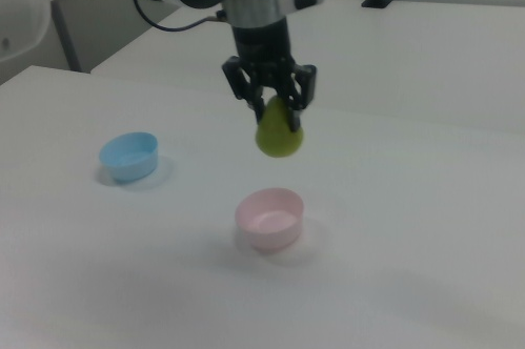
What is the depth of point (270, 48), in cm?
82.9
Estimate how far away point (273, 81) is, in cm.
87.0
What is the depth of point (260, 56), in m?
0.833
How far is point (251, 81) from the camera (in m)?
0.890
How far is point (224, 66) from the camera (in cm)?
90.5
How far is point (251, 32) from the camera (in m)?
0.819
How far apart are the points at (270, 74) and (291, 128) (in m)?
0.096
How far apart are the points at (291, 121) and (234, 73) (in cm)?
10.7
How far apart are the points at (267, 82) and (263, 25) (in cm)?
8.6
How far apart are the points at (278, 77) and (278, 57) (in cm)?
3.8
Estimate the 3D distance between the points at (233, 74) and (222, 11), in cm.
11.4
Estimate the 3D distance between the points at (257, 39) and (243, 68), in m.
0.081
